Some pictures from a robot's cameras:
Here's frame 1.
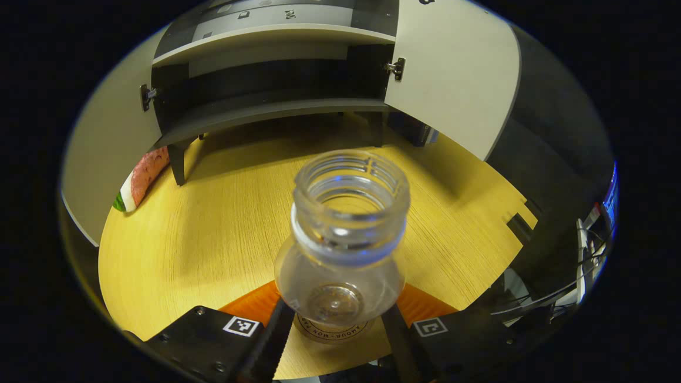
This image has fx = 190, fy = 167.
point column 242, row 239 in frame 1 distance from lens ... 0.20 m
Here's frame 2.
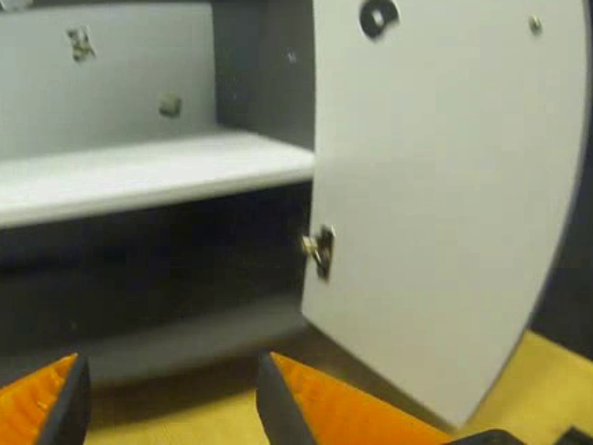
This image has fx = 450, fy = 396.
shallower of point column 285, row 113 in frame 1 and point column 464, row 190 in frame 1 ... Point column 285, row 113 in frame 1
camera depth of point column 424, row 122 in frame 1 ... 0.26 m
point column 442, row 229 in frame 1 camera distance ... 0.24 m
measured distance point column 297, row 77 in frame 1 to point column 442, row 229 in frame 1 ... 0.53 m
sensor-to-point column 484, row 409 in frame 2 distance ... 0.45 m
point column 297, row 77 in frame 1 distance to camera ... 0.42 m
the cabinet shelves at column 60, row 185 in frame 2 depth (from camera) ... 0.33 m
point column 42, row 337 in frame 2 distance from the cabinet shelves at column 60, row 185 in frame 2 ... 0.17 m
